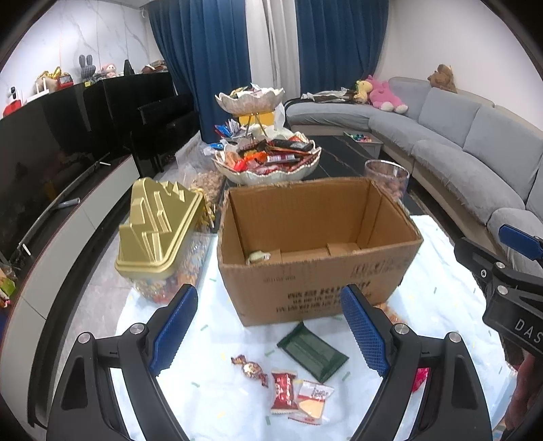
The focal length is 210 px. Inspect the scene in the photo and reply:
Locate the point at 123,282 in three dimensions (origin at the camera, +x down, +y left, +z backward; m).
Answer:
(0.270, 0.755, -0.870)

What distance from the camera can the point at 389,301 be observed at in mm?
292

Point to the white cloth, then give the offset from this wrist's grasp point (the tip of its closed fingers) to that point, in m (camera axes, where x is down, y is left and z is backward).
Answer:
[210, 400], offset (0.194, 0.078, -0.073)

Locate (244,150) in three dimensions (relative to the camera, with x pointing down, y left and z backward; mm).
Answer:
(-233, 70, -573)

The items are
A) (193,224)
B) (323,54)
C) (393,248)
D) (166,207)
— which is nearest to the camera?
(393,248)

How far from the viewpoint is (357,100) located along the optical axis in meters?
1.82

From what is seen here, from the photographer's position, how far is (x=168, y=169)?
1.91 metres

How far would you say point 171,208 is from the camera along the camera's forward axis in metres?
0.32

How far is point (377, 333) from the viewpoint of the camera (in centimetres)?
7.0

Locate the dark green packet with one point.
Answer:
(312, 351)

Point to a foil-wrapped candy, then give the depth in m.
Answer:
(250, 368), 0.229 m

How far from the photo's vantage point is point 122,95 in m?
1.19

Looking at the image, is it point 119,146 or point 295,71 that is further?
point 295,71

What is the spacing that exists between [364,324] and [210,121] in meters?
2.63

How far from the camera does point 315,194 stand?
1.020ft

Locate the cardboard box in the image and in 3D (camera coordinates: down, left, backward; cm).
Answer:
(316, 251), at (3.9, -8.8, -38.5)

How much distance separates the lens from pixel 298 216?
13.26 inches

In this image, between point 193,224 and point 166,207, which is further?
point 193,224

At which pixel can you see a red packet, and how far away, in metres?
[284,390], 0.201 metres

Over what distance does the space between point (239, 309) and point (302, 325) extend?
9.7 cm

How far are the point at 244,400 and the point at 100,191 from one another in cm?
136.7

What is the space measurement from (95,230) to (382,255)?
1396 mm
